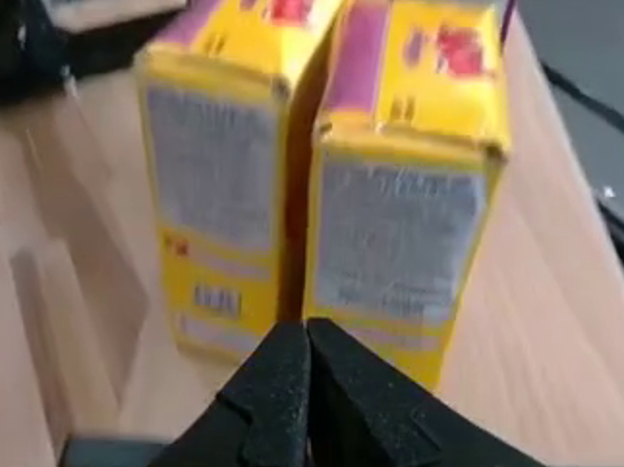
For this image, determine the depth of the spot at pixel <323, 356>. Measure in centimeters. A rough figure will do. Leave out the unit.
9

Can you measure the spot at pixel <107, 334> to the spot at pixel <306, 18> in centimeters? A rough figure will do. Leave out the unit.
31

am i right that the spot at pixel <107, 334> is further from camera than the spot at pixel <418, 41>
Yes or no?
Yes.

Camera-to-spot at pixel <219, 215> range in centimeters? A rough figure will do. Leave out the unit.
18

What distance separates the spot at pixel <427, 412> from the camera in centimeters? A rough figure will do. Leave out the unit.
7

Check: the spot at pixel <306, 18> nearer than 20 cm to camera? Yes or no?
Yes.

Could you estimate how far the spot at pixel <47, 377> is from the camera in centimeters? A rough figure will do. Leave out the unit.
39

